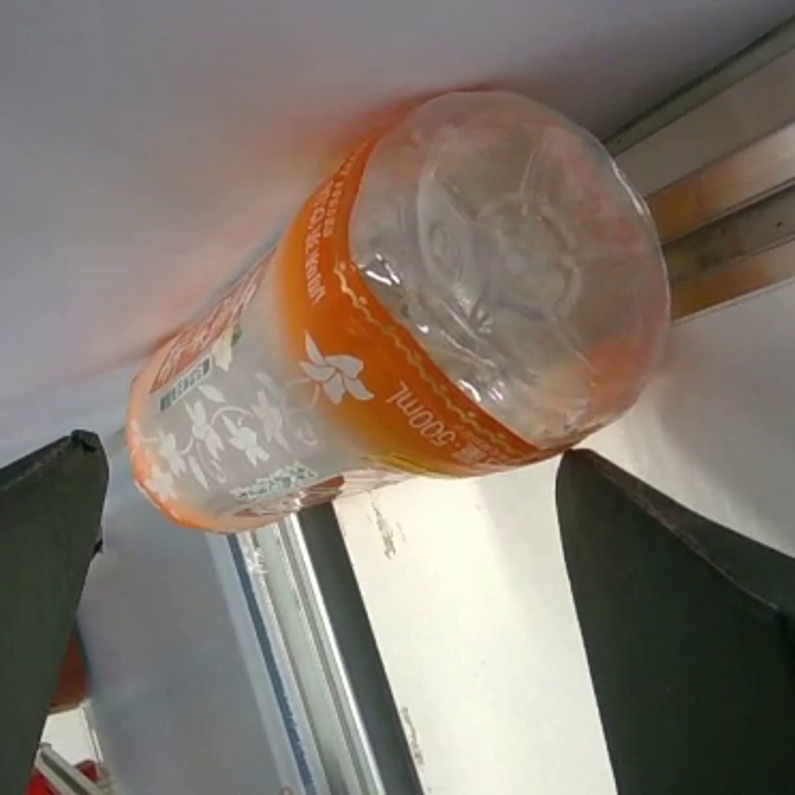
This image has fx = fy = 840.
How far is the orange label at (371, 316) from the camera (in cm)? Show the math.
Real span ≈ 5.3 cm
Edge pixels: (309, 200), (456, 473)
Span in pixels = sqrt((456 - 309)^2 + (473 - 200)^2) = 310 px
Distance = focal length * real span / span in pixels = 840 * 5.3 / 310 = 14.4 cm
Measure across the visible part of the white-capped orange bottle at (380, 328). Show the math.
Real span ≈ 5.4 cm
Edge pixels: (299, 211), (480, 473)
Span in pixels = sqrt((480 - 299)^2 + (473 - 211)^2) = 318 px
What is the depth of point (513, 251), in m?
0.135
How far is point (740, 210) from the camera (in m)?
0.160
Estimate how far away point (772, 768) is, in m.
0.072
